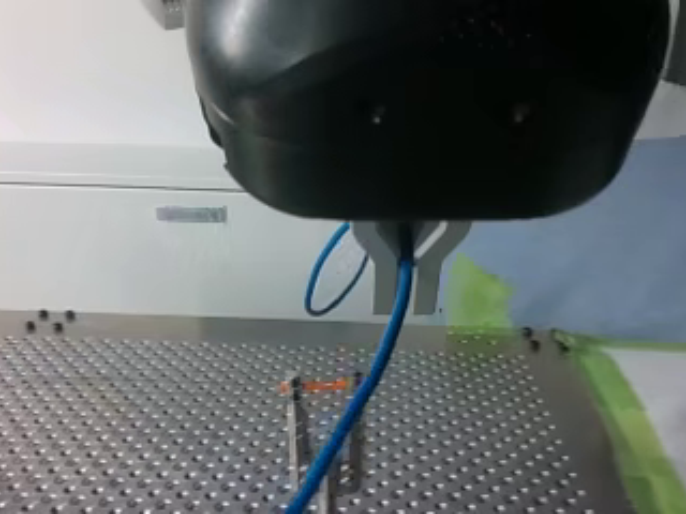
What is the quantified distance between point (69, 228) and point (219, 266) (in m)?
0.273

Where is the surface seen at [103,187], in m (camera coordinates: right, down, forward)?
(-0.417, -0.121, 1.150)

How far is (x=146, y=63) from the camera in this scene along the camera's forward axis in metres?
1.318

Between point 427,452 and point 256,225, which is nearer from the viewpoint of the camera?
point 427,452

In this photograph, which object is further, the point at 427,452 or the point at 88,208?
the point at 88,208

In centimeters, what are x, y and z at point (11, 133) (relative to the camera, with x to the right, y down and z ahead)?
(-69.1, -25.7, 138.5)

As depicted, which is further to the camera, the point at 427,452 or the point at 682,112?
the point at 682,112

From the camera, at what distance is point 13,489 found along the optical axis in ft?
1.515

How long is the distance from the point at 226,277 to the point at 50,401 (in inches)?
24.95

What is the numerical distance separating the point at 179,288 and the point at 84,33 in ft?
1.804

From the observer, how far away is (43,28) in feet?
4.308

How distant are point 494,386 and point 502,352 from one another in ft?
0.233

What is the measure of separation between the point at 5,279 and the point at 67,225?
0.172m

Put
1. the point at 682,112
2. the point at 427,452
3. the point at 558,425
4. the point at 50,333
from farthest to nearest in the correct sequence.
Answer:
the point at 682,112, the point at 50,333, the point at 558,425, the point at 427,452

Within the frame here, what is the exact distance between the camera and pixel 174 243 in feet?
3.850

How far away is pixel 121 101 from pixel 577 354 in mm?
1059

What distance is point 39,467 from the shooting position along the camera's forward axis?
0.480 m

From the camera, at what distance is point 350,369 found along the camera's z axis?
2.033 feet

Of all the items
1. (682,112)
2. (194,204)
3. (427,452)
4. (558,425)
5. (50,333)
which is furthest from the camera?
(682,112)

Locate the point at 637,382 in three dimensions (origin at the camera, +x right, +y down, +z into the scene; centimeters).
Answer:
(27.9, 11.9, 61.2)

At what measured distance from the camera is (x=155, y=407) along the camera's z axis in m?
0.555

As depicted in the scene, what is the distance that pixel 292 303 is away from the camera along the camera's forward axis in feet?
3.937

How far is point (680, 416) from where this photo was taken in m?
0.559
